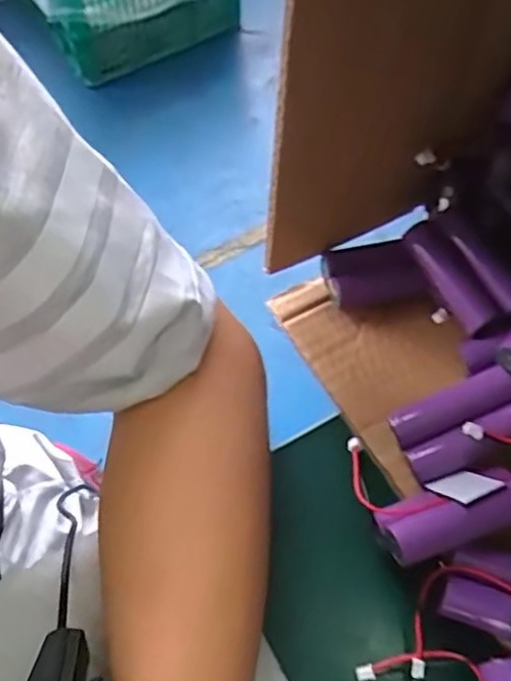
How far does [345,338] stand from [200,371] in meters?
0.112

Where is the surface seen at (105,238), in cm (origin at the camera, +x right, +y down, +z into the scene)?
(-5.3, -3.5, 22.2)

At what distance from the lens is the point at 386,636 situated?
0.260 m

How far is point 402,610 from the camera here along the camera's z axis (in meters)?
0.264

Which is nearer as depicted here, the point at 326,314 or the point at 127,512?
the point at 127,512

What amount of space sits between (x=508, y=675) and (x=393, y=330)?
0.173 metres

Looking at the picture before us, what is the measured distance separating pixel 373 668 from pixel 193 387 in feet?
0.469

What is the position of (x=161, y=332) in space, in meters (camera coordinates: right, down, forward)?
(-0.037, -0.002, 0.242)

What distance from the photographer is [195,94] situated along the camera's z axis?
1.614 m

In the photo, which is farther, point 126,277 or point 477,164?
point 477,164

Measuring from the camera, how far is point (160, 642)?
218 mm

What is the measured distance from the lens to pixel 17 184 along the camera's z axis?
0.195 metres

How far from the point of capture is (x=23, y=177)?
197 millimetres

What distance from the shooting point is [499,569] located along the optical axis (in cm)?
25.7

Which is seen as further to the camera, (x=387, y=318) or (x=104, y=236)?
(x=387, y=318)

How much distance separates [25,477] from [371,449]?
0.836 feet

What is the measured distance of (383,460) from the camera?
0.303m

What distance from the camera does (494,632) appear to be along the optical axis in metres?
0.250

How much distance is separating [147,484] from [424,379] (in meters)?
0.161

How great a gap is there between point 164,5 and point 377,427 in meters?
1.484

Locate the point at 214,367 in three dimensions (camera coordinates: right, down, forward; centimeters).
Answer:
(-1.8, 1.2, 26.0)
